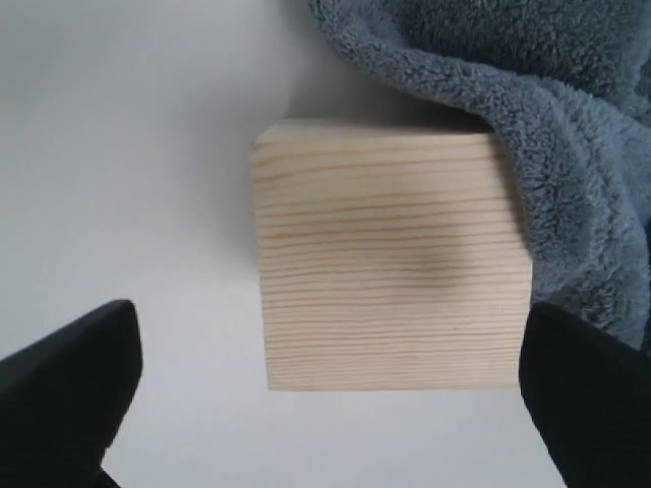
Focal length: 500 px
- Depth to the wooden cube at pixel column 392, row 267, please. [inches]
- Roughly 5.8 in from the viewpoint.
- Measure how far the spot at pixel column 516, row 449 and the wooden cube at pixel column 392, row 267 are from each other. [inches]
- Approximately 6.7 in.
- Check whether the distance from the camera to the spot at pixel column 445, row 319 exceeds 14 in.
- no
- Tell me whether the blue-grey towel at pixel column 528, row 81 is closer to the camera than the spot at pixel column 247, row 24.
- yes
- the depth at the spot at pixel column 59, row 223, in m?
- Looks like 0.225 m.
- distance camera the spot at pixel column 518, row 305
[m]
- It's about 0.149 m away.
